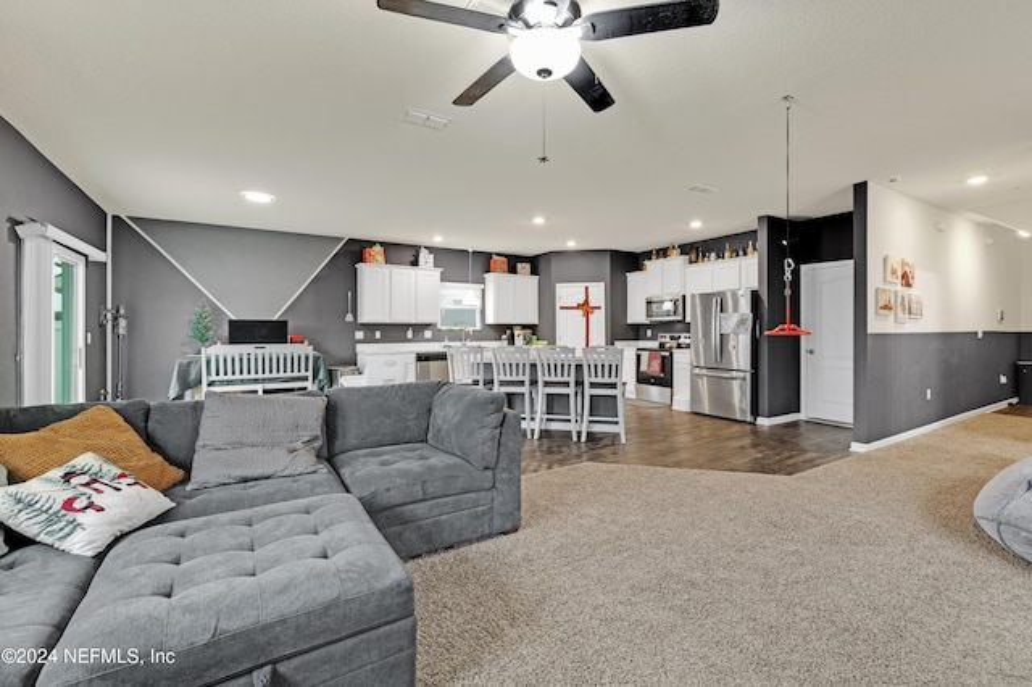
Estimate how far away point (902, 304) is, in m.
5.055
